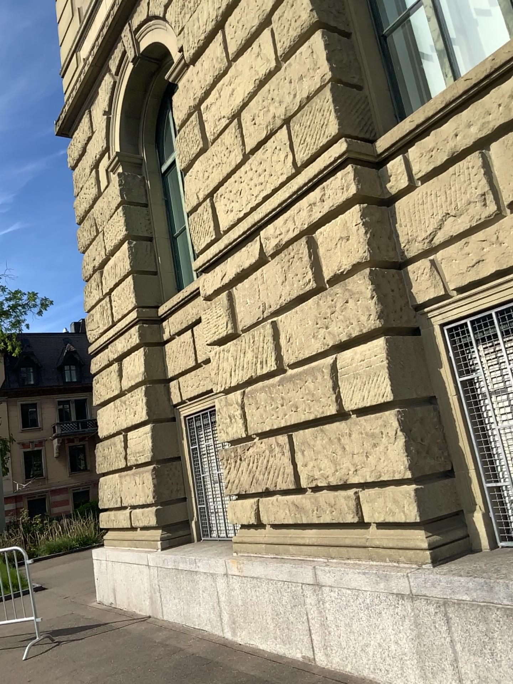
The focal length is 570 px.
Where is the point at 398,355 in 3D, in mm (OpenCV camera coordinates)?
(996, 144, 3973)

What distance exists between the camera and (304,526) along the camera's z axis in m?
4.55

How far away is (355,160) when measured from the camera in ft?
14.3

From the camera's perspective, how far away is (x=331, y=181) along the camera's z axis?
4539 millimetres

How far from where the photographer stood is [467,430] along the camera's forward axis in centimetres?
392

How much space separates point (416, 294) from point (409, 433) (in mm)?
1004

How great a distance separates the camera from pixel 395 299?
4.04m

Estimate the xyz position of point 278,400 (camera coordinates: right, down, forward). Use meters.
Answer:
(0.19, 0.56, 4.83)

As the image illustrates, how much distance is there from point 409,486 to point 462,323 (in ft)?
3.79

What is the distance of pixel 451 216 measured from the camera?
152 inches

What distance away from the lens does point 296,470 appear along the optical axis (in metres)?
4.63

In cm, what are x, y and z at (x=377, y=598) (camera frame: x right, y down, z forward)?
(80, 174, 377)

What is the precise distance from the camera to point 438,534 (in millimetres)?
3654

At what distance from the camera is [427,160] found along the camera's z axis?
402 cm

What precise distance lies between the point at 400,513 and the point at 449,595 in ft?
1.92

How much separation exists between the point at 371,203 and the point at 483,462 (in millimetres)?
2016

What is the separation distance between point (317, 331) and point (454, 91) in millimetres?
1926
